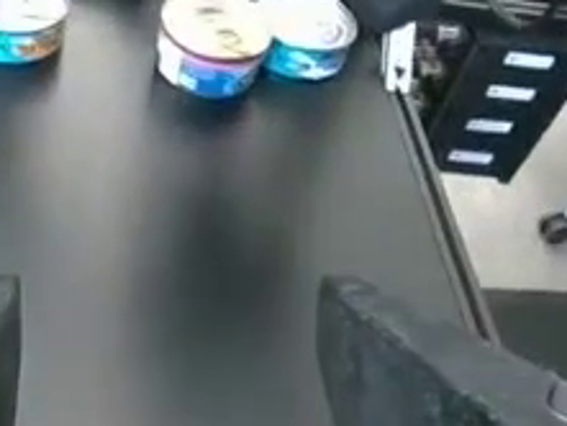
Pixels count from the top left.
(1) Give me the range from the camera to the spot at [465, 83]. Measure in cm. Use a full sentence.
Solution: The spot at [465, 83] appears at a camera distance of 84.9 cm.
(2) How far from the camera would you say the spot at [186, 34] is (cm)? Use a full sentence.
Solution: The image puts the spot at [186, 34] at a depth of 61.9 cm.
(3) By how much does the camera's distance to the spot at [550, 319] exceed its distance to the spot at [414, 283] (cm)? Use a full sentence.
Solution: The extra depth of the spot at [550, 319] over the spot at [414, 283] is 111.8 cm.
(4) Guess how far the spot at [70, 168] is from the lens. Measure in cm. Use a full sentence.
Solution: The camera sees the spot at [70, 168] at a depth of 55.1 cm.
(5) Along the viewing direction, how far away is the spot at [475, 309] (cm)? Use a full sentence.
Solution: In camera coordinates, the spot at [475, 309] has a depth of 56.7 cm.
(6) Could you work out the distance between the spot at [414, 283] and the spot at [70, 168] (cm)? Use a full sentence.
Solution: The straight-line distance between the spot at [414, 283] and the spot at [70, 168] is 23.7 cm.
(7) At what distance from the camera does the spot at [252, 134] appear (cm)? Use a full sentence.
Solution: From the viewpoint of this photo, the spot at [252, 134] is 62.4 cm away.
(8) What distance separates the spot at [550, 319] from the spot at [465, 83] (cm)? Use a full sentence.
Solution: A string stretched from the spot at [550, 319] to the spot at [465, 83] would measure 94.7 cm.
